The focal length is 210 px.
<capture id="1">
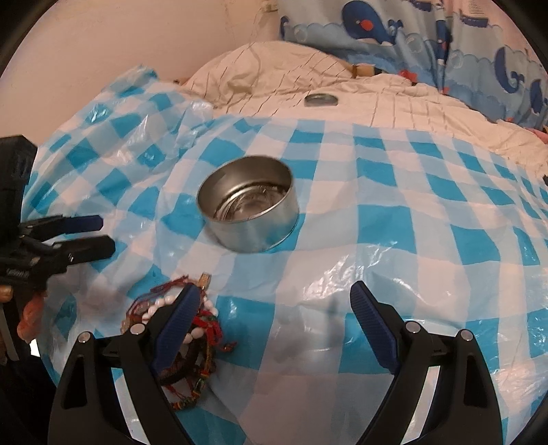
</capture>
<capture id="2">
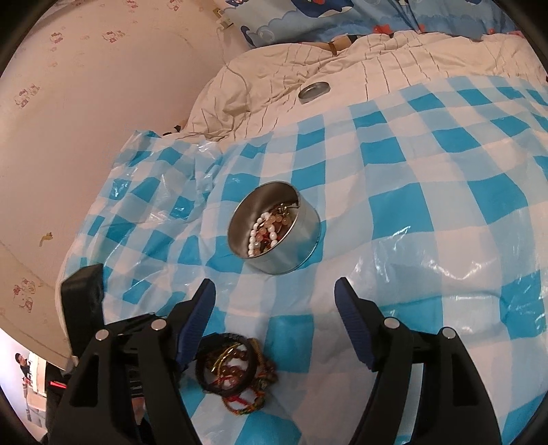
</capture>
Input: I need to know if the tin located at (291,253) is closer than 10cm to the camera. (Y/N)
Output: N
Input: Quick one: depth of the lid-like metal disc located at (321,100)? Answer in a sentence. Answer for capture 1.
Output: The camera sees the lid-like metal disc located at (321,100) at a depth of 53.2cm.
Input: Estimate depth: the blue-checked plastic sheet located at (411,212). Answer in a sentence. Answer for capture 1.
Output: From where the picture was taken, the blue-checked plastic sheet located at (411,212) is about 17.8cm away.
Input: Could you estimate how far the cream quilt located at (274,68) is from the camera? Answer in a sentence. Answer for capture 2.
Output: Looking through the camera, the cream quilt located at (274,68) is about 69.7cm away.
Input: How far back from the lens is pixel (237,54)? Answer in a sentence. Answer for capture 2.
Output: From where the picture was taken, pixel (237,54) is about 81.7cm away.
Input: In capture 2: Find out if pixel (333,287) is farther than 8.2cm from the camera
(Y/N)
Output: Y
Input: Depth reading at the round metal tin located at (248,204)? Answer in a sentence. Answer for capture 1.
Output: The depth of the round metal tin located at (248,204) is 24.4cm.
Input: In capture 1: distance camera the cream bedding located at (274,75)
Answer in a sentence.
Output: The cream bedding located at (274,75) has a depth from the camera of 65.3cm.
